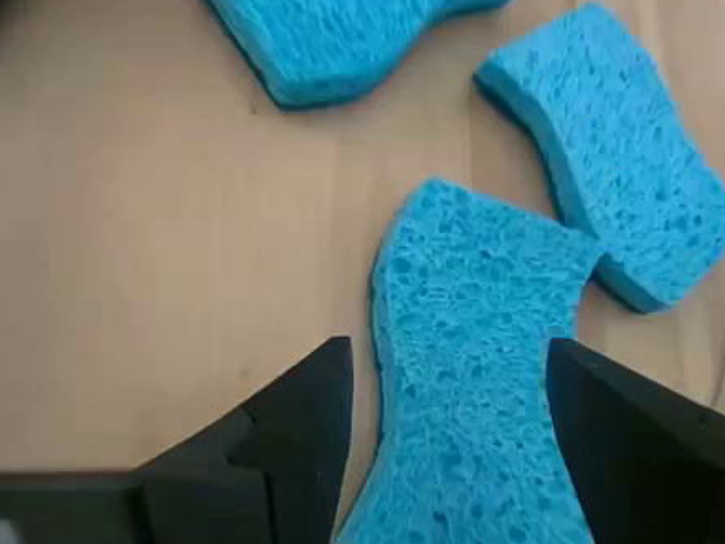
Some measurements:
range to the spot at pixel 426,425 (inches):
5
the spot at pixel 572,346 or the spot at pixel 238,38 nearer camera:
spot at pixel 572,346
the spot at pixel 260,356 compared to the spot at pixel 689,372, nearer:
spot at pixel 260,356
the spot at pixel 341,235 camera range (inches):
7
